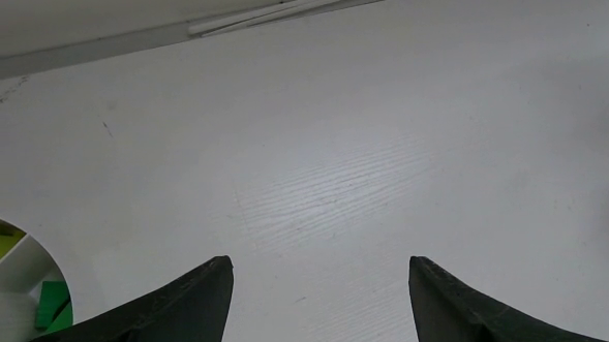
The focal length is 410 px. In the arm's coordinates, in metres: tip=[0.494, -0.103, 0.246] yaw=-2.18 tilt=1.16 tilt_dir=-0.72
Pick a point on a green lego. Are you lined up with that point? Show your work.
Green lego: pixel (52, 303)
Where the gripper would land if lowered straight down: (265, 302)
Offset right in the image ~ -0.151 m
Offset up in the image ~ -0.007 m
Image right, in the arm's axes = (cos(yaw), sin(yaw)) = (cos(-2.18), sin(-2.18)) = (-0.572, -0.820)
Image up, in the arm's axes = (-sin(yaw), cos(yaw)) = (0.820, -0.572)
Move = offset right * image right + offset up * image up = -0.151 * (-0.572, -0.820) + (-0.007) * (0.820, -0.572) = (0.081, 0.128) m
New position = tip + move = (0.494, -0.103) + (0.081, 0.128) = (0.575, 0.025) m
Length of the move = sqrt(0.081**2 + 0.128**2) = 0.151 m
Lined up (within 0.02 m)? 0.151 >= 0.02, so no
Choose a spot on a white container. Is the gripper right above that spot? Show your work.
White container: pixel (41, 261)
Where the gripper would land if lowered straight down: (265, 302)
Offset right in the image ~ -0.157 m
Offset up in the image ~ 0.020 m
Image right, in the arm's axes = (cos(yaw), sin(yaw)) = (cos(-2.18), sin(-2.18)) = (-0.572, -0.820)
Image up, in the arm's axes = (-sin(yaw), cos(yaw)) = (0.820, -0.572)
Move = offset right * image right + offset up * image up = -0.157 * (-0.572, -0.820) + 0.020 * (0.820, -0.572) = (0.106, 0.117) m
New position = tip + move = (0.494, -0.103) + (0.106, 0.117) = (0.600, 0.014) m
Length of the move = sqrt(0.106**2 + 0.117**2) = 0.158 m
Lined up (within 0.02 m)? 0.158 >= 0.02, so no
